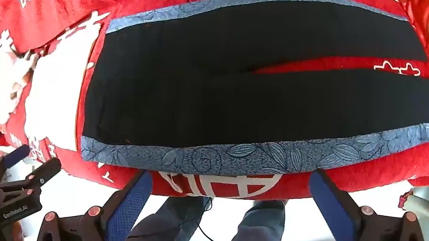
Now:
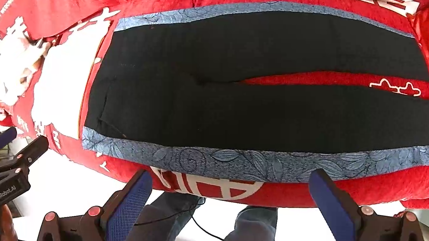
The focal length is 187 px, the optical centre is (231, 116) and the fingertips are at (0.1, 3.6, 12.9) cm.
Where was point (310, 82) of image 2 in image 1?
[317, 68]
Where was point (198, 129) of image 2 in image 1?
[210, 126]
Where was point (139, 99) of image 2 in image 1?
[140, 101]
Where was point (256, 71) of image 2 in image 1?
[260, 62]
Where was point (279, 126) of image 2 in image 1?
[295, 115]
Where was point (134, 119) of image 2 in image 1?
[136, 122]
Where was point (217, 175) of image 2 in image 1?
[234, 172]
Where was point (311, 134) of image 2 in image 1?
[326, 120]
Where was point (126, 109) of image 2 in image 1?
[127, 113]
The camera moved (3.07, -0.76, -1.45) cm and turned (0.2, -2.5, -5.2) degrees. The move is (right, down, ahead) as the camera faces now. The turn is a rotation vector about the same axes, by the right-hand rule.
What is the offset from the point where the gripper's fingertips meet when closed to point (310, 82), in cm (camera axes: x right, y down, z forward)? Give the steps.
In image 1: (317, 68)
Lens distortion: too large to triangulate
Depth ~ 27.8 cm
Right of the camera ~ 12.9 cm
Down from the camera ~ -5.5 cm
Offset = (right, down, depth) - fingertips = (12.9, -5.5, 27.8) - (0.1, 3.6, 12.9) = (12.8, -9.1, 14.9) cm
Between the fingers? no
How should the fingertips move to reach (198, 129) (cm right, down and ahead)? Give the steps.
In image 1: (210, 126)
Lens distortion: small
Corrected for the turn = (210, 126) rotated by (-0.2, 2.5, 5.2) degrees = (217, 125)
Disparity in x = 217 - 198 = 19 px
Pixels from centre = 217 - 231 = -14 px
Depth = (focal length * move right - pixels from centre * move ahead) / disparity = (187 * 3.07 - (-14) * (-1.45)) / 19 = (574.09 - 20.3) / 19 = 553.79 / 19 = 29.1 cm
Right of the camera = (x - centre x) * depth / focal length = (198 - 231) * 29.1 / 187 = -5.1 cm
Down from the camera = (y - centre y) * depth / focal length = (129 - 116) * 29.1 / 187 = 2.0 cm
Offset = (right, down, depth) - fingertips = (-5.1, 2.0, 29.1) - (0.1, 3.6, 12.9) = (-5.2, -1.6, 16.2) cm
Between the fingers? no
